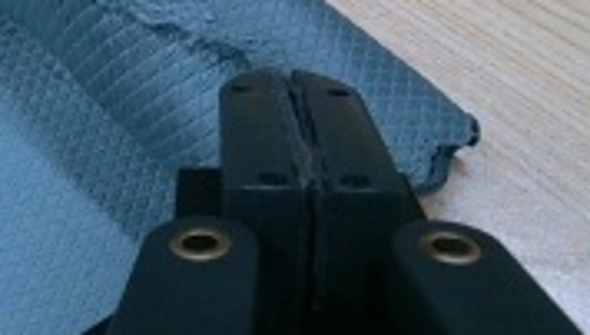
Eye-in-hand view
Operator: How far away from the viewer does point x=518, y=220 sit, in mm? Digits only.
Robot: 140
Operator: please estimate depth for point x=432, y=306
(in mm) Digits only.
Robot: 66
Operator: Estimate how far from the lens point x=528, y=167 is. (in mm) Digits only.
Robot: 145
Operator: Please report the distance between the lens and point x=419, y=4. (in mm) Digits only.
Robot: 164
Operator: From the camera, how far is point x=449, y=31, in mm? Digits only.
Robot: 161
